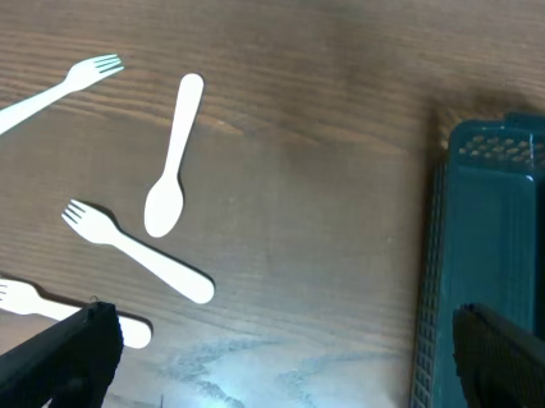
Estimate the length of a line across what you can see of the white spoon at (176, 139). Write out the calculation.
Real size: about 16.2 cm
Edge pixels: (157, 237), (190, 74)
Size in pixels = sqrt((190 - 157)^2 + (237 - 74)^2) = 166 px
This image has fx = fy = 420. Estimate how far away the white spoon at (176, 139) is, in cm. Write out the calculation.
Depth = focal length * real size / size in pixels = 420 * 16.2 / 166 = 41.0 cm
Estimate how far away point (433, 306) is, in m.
0.330
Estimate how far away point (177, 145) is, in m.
0.399
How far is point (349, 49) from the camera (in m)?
0.420
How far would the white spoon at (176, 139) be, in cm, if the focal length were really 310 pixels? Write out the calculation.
Depth = focal length * real size / size in pixels = 310 * 16.2 / 166 = 30.3 cm
